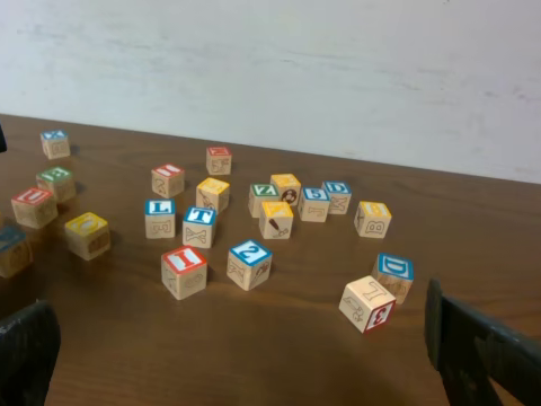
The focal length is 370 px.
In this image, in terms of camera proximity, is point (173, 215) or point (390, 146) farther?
point (390, 146)

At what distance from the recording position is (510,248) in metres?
0.457

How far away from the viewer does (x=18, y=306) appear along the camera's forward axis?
0.924 feet

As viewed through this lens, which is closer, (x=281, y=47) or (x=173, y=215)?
(x=173, y=215)

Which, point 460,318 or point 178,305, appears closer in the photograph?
point 460,318

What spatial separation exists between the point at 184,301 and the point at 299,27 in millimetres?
416

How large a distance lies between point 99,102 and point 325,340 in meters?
0.521

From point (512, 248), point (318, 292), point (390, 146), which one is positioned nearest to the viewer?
point (318, 292)

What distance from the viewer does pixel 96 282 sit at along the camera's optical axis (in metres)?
0.316

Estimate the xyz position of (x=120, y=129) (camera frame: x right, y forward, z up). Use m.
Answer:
(-0.260, 0.611, 0.128)

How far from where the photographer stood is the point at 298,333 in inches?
11.96

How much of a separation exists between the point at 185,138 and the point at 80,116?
7.38 inches

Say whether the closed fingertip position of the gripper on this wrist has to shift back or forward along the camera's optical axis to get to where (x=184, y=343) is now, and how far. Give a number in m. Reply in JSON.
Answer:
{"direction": "forward", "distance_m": 0.184}

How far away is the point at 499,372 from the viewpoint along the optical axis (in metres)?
0.077

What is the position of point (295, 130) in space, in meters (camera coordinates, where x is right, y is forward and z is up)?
(0.040, 0.605, 0.119)

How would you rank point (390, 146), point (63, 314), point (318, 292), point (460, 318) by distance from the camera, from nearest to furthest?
1. point (460, 318)
2. point (63, 314)
3. point (318, 292)
4. point (390, 146)

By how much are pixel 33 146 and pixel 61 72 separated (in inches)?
5.41

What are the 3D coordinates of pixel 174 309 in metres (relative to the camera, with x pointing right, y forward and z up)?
(-0.082, 0.304, -0.090)

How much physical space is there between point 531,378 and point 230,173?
47.2 centimetres

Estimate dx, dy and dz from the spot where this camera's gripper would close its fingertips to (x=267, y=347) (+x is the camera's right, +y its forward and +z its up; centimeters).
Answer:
(0.6, 19.3, -7.9)

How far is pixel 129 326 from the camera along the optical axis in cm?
28.3

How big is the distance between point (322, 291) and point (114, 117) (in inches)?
18.32

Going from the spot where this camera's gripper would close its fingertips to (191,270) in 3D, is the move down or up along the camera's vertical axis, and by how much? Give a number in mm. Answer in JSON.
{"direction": "down", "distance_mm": 22}

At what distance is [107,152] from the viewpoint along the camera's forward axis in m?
0.531

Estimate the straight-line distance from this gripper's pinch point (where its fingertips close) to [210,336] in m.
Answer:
0.209

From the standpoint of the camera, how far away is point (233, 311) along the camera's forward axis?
1.023ft

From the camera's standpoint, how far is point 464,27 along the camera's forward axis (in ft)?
1.714
